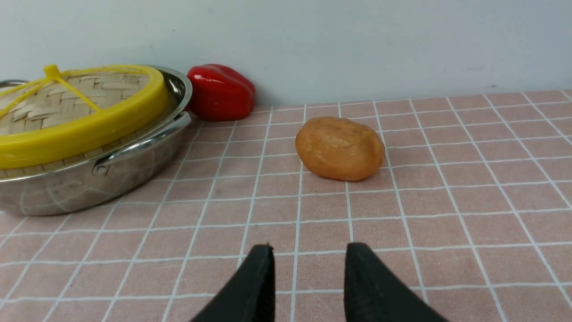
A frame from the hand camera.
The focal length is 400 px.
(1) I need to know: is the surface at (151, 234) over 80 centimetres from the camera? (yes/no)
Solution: No.
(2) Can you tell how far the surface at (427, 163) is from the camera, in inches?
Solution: 17.0 inches.
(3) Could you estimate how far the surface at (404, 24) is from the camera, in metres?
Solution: 0.525 metres.
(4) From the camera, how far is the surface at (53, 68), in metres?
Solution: 0.469 metres.
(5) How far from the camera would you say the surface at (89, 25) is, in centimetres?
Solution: 55.4 centimetres.
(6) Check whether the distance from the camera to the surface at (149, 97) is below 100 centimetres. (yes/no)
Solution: Yes.
